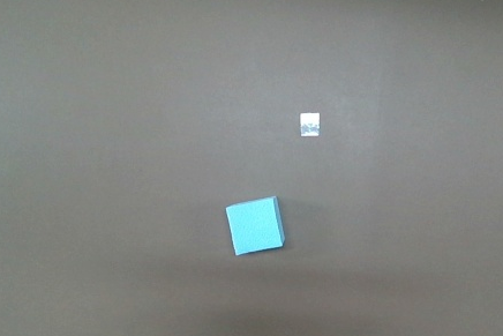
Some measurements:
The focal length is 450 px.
The real width of the blue block located at (255, 223) is roughly 0.062 m.
The camera's distance to the blue block located at (255, 223) comes out to 0.543 m.
